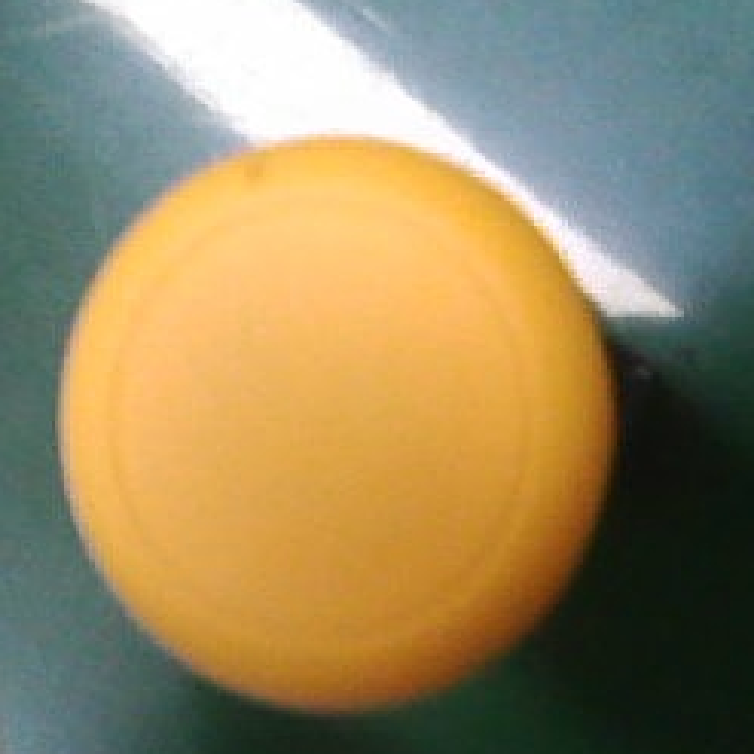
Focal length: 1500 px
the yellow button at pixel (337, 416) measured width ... 3.8 centimetres
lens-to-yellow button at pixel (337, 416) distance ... 9.9 centimetres
